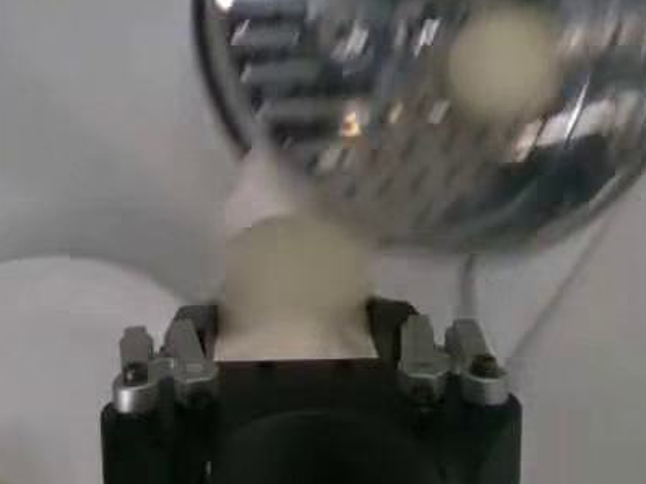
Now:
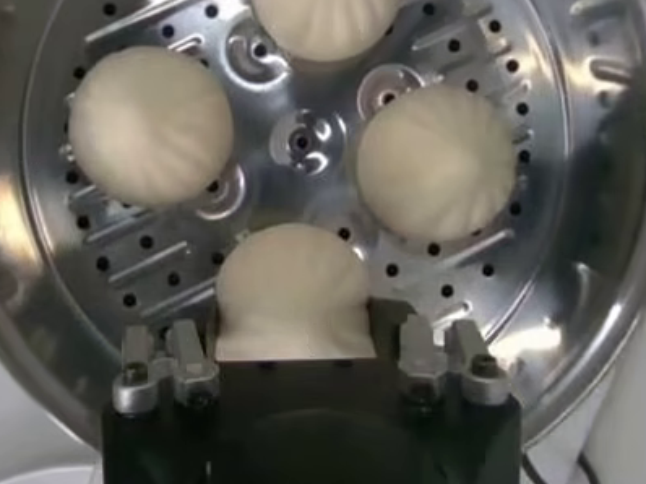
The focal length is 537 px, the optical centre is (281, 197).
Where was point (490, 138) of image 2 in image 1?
[559, 50]
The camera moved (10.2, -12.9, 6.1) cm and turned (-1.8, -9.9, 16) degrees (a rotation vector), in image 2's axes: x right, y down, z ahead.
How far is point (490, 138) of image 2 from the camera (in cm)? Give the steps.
Same point in image 1: (559, 50)
Lens distortion: small
Without the rotation = (559, 50) rotated by (1.8, 9.9, -16) degrees = (630, -79)
Shift in y = -79 - 138 = -217 px
Pixels from centre = -79 - 197 = -276 px
Depth = (focal length × move down - pixels from centre × move ahead) / shift = (537 × (-12.9) - (-276) × 6.1) / (-217) = (-6927.3 - (-1683.6)) / (-217) = -5243.7 / (-217) = 24.2 cm
